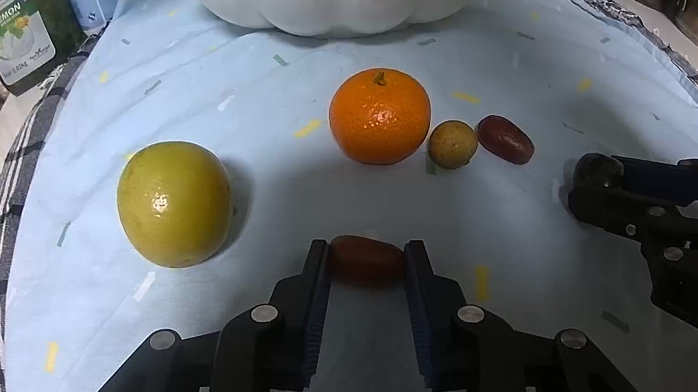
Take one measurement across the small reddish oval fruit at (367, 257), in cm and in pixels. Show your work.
True size: about 1.8 cm
Endpoints: (363, 287), (370, 238)
Size in pixels = sqrt((370 - 363)^2 + (287 - 238)^2) = 49 px
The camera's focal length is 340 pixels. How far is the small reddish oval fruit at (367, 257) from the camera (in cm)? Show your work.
Distance = focal length * true size / size in pixels = 340 * 1.8 / 49 = 12.5 cm
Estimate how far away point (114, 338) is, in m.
0.096
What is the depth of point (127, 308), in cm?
10.6
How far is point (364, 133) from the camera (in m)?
0.143
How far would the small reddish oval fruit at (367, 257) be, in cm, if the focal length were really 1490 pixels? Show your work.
Distance = focal length * true size / size in pixels = 1490 * 1.8 / 49 = 54.7 cm
